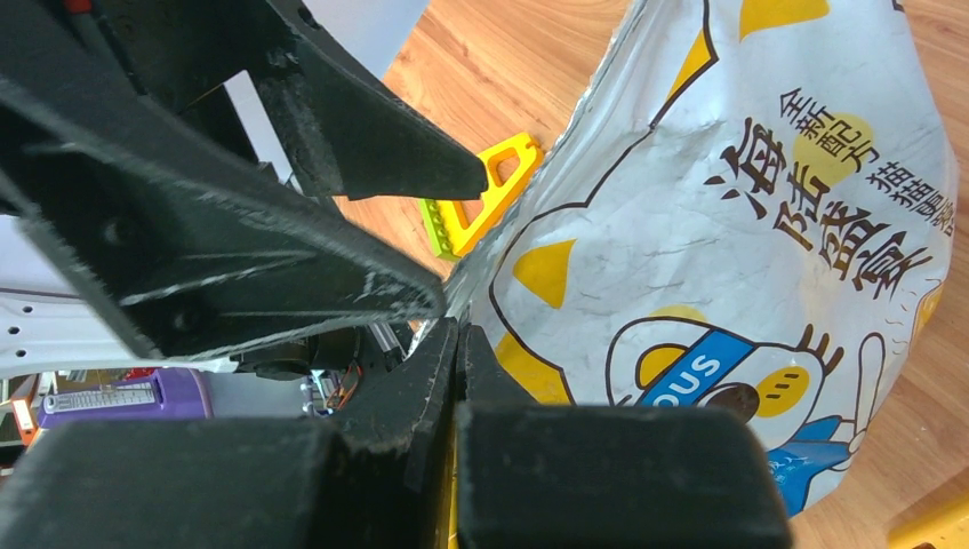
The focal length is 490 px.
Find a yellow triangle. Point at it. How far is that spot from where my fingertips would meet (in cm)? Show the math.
Where the fingertips would meet: at (459, 331), depth ≈ 14.9 cm
Yellow triangle: at (539, 269), depth ≈ 14.9 cm
Ahead = object depth - fingertip depth = 14.9 - 14.9 = 0.0 cm
Right of the fingertips ≈ 2.4 cm
Down from the fingertips ≈ -1.9 cm
Total distance = √(ahead² + right² + down²) = √(0.0² + 2.4² + (-1.9)²) = 3.1 cm
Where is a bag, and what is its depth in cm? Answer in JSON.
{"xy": [707, 269], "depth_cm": 16.2}
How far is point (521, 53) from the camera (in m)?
0.501
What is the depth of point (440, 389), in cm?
9.2
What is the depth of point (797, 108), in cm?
17.2
